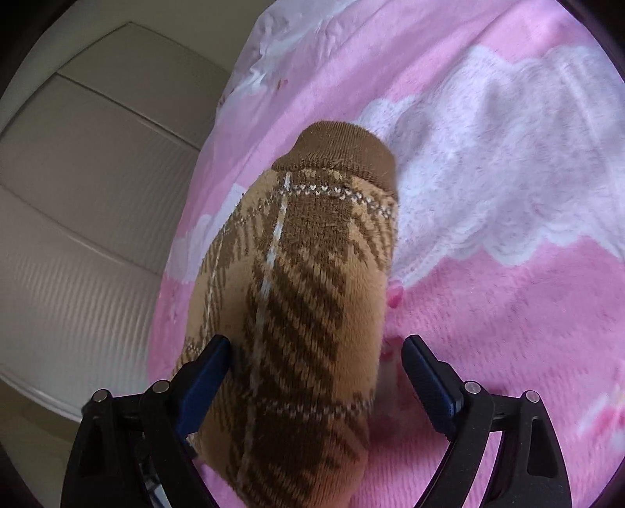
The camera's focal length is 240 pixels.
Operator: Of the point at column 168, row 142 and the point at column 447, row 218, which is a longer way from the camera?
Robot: Probably the point at column 168, row 142.
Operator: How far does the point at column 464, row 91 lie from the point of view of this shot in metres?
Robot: I'd say 0.082 metres.
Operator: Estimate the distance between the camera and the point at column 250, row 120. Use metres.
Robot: 0.374 metres, roughly.
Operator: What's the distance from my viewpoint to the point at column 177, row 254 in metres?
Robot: Approximately 0.571 metres.
